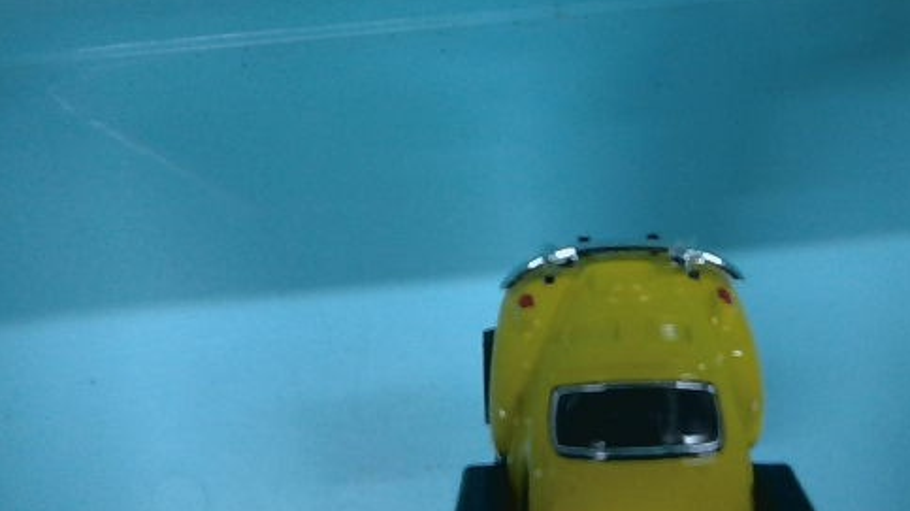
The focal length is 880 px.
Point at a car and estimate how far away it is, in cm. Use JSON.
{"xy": [622, 370], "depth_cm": 14.0}
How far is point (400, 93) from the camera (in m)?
0.204
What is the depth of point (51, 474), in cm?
22.1
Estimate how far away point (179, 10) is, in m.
0.160
